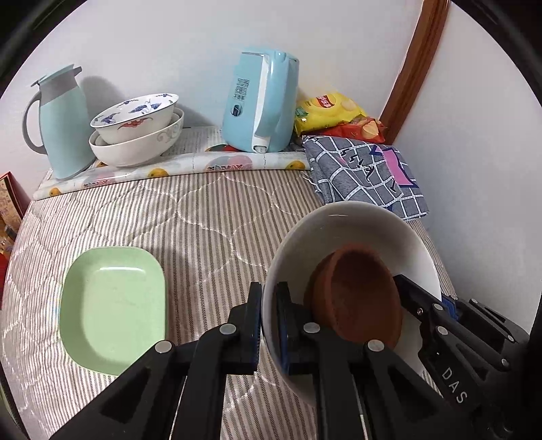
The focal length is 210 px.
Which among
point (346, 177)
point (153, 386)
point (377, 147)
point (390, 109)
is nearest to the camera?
point (153, 386)

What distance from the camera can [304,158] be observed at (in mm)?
368

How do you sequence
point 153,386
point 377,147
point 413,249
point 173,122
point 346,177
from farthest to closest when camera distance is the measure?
point 377,147
point 173,122
point 346,177
point 413,249
point 153,386

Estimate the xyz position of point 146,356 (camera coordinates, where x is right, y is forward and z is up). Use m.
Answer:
(-0.044, 0.057, -0.044)

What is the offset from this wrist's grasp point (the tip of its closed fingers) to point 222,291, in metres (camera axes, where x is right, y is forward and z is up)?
(-0.053, 0.104, -0.032)

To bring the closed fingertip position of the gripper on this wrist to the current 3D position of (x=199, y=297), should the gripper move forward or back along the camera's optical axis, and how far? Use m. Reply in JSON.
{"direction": "forward", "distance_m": 0.095}

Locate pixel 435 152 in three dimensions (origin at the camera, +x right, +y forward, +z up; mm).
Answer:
(467, 405, 231)

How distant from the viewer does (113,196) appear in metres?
0.279

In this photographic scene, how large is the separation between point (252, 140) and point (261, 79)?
117mm

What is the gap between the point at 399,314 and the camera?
0.108 metres

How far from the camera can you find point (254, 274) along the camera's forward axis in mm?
255

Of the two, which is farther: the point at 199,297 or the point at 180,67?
the point at 180,67

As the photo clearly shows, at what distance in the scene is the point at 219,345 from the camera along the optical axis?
0.221ft

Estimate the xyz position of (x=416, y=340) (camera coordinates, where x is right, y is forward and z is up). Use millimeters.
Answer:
(103, 103, -73)

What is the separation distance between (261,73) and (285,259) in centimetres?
31.8

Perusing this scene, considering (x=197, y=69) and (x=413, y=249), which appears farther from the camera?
(x=197, y=69)

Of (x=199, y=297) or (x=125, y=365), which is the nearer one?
(x=125, y=365)

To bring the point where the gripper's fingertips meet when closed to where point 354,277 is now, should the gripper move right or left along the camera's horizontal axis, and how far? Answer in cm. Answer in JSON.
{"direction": "right", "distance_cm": 5.6}

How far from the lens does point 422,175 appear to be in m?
0.467

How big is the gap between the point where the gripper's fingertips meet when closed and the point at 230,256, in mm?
142

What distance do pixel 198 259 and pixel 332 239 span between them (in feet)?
0.593

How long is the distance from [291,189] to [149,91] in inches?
15.45

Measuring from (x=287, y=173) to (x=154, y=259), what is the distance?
0.277 m

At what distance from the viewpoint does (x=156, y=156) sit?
0.311 m

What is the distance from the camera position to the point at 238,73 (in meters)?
0.285

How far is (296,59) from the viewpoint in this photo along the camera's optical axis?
10.97 inches

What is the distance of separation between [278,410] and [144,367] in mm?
188
